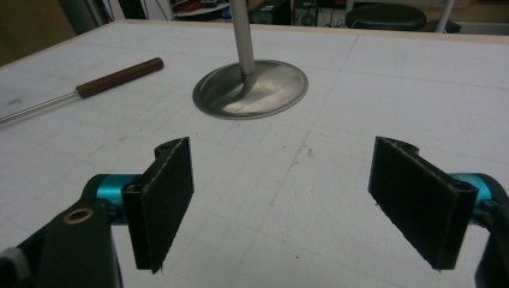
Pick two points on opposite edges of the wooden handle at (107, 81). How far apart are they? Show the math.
Real span ≈ 12.3 cm
Edge pixels: (78, 93), (162, 62)
Apparent span = √((162 − 78)² + (93 − 62)²) = 90 px
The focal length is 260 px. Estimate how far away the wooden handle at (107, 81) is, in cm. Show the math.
Depth = focal length × real span / apparent span = 260 × 12.3 / 90 = 35.5 cm
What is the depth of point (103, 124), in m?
0.308
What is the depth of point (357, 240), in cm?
17.0
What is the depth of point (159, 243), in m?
0.073
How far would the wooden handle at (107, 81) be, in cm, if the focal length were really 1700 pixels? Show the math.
Depth = focal length × real span / apparent span = 1700 × 12.3 / 90 = 232.3 cm
